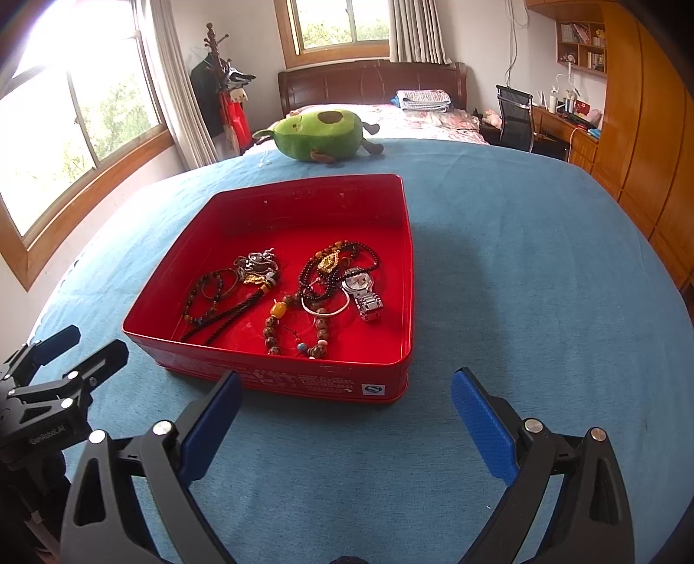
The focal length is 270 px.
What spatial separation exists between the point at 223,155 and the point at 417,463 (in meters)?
2.528

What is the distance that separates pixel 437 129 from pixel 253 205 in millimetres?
1863

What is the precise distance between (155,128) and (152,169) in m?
0.392

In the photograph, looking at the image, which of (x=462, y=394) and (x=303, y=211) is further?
(x=303, y=211)

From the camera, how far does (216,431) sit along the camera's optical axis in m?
0.078

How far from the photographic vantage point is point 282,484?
15.3 cm

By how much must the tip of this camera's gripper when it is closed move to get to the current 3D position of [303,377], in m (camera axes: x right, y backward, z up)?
(-0.029, -0.034, -0.016)

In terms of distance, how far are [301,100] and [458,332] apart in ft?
9.130

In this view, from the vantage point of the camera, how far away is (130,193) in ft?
3.870

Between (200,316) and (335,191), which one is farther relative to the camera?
(335,191)

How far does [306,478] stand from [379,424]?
0.067m

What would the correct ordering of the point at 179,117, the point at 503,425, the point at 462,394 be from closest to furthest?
the point at 503,425 → the point at 462,394 → the point at 179,117

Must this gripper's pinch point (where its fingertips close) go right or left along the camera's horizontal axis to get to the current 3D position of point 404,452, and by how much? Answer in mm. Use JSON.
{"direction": "right", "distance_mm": 39}

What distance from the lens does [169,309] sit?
247mm

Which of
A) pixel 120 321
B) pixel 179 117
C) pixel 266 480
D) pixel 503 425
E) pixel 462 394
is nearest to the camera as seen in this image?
pixel 503 425

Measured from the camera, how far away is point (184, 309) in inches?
10.55

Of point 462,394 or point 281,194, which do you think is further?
point 281,194

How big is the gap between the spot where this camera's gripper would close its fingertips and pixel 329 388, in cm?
5.1

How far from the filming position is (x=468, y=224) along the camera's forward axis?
0.309 meters

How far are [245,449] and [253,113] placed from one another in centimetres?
300.0

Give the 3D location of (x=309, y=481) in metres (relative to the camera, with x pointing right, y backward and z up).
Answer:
(-0.026, -0.154, -0.132)

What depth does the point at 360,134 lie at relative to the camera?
1.507ft

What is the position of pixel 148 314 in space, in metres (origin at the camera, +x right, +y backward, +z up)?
(-0.200, -0.215, -0.019)

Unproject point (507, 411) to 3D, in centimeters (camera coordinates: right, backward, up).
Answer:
(5.5, -7.3, -4.0)

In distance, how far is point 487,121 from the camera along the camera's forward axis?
1851mm

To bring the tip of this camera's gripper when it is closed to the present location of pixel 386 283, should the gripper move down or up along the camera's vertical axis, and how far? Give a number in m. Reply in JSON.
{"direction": "up", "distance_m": 0.048}

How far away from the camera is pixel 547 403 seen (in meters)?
0.159
